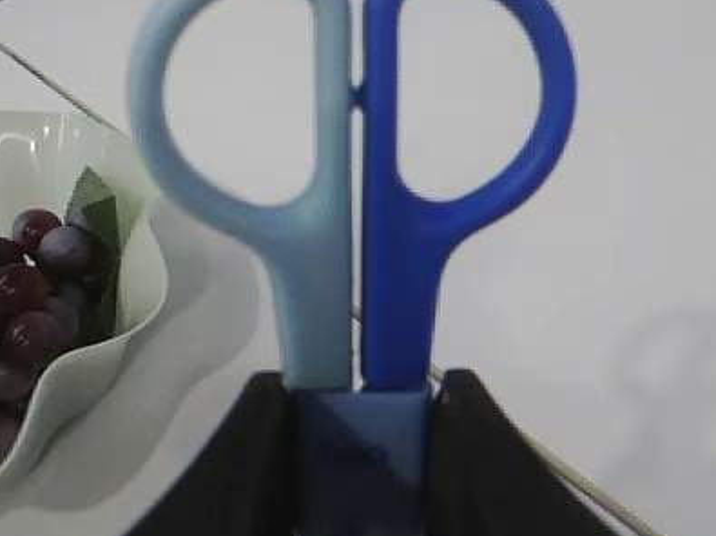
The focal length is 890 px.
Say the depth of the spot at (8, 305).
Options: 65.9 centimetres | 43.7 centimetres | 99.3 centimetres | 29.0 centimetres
29.0 centimetres
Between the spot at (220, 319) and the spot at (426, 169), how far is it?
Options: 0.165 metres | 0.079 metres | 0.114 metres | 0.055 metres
0.114 metres
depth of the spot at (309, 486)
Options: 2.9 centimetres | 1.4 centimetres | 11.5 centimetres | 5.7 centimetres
11.5 centimetres
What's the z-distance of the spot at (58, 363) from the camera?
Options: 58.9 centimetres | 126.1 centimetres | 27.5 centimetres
27.5 centimetres
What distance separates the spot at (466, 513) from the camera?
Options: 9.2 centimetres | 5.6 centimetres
9.2 centimetres
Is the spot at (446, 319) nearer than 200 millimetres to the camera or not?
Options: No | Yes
No
